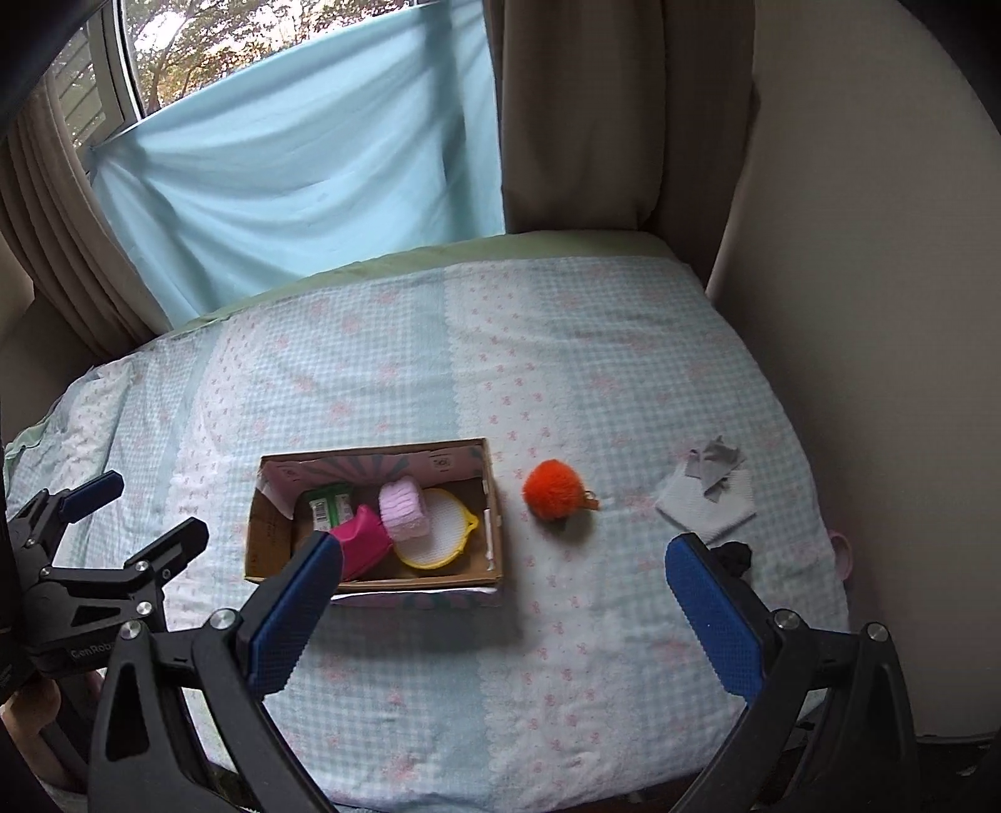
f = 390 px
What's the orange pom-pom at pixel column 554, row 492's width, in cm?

Probably around 6.9 centimeters.

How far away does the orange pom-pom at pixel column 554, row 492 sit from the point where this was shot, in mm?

Estimated at 438 millimeters.

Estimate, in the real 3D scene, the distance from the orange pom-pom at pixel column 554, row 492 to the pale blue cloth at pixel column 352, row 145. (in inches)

Somewhere around 37.9 inches.

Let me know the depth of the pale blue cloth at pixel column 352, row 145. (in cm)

About 73.6 centimeters from the camera.

